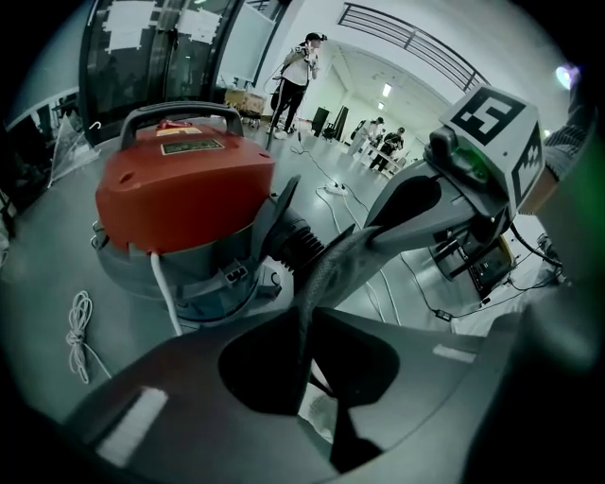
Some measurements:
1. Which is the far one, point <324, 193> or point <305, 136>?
point <305, 136>
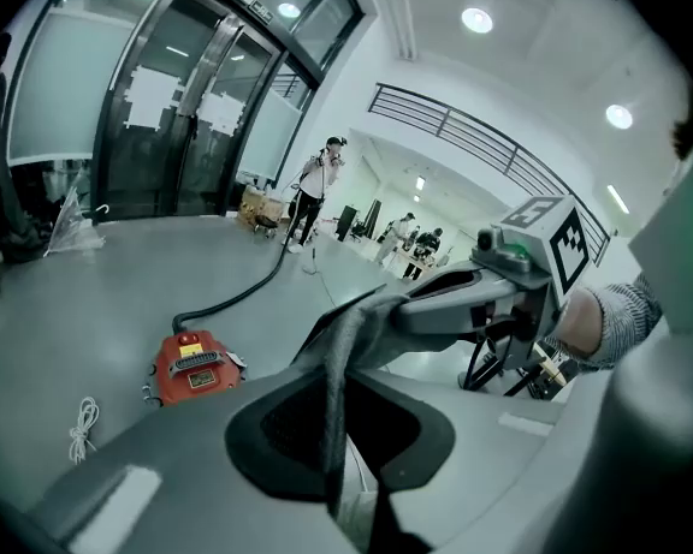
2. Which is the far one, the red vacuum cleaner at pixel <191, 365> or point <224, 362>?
point <224, 362>
